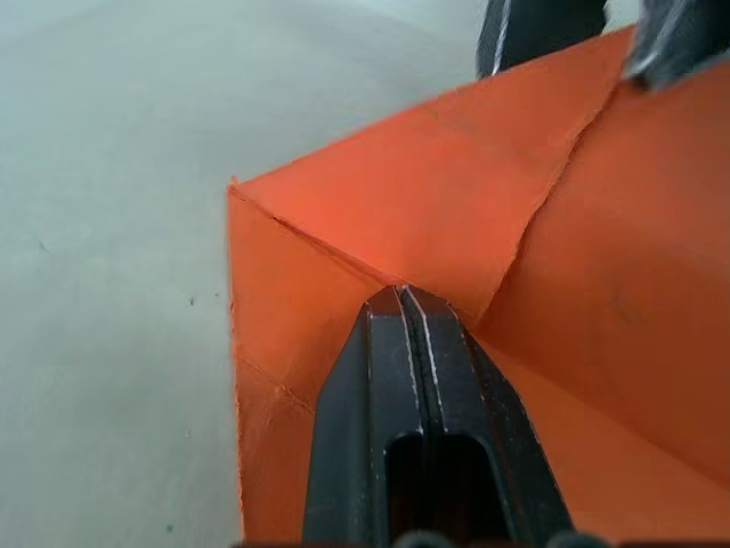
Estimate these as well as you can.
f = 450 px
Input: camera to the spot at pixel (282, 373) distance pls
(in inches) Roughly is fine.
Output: Estimated at 4 inches.
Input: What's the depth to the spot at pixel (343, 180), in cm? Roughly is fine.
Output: Looks like 11 centimeters.
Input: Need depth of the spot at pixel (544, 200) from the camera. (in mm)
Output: It's 94 millimeters away.
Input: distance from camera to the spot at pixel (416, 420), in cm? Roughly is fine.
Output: Approximately 6 centimeters.
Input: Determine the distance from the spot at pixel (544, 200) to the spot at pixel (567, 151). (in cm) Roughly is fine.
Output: I'd say 1 centimeter.
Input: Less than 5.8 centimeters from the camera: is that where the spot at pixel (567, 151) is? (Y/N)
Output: N
